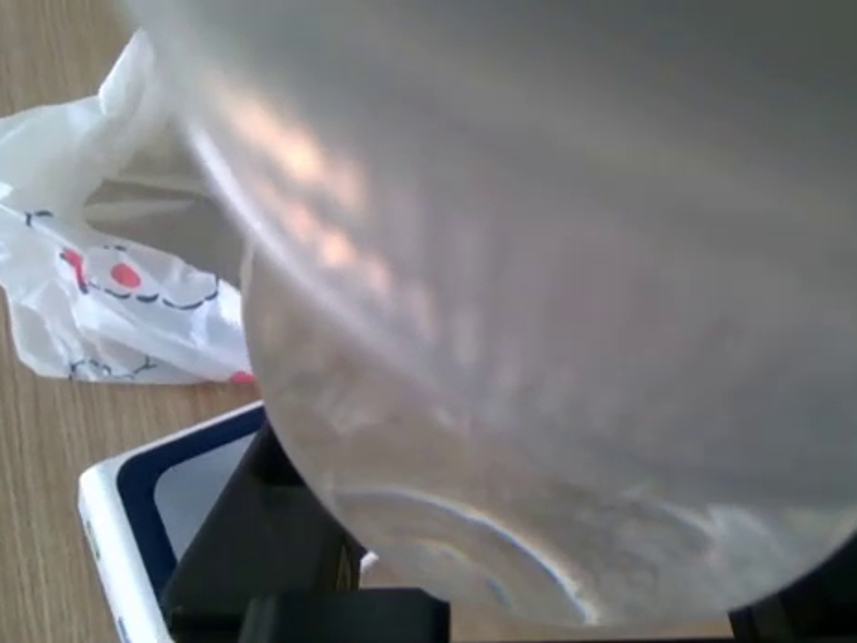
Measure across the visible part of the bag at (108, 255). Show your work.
Actual span ≈ 15.6 cm
Edge pixels: (40, 107), (166, 380)
Span in the image = sqrt((166 - 40)^2 + (380 - 107)^2) = 301 px
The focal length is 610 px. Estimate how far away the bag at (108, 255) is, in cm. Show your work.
Depth = focal length * actual span / span in the image = 610 * 15.6 / 301 = 31.6 cm
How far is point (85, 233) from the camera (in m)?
0.297
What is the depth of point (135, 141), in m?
0.357
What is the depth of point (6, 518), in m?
0.280
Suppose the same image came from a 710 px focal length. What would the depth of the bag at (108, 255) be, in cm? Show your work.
Depth = focal length * actual span / span in the image = 710 * 15.6 / 301 = 36.8 cm
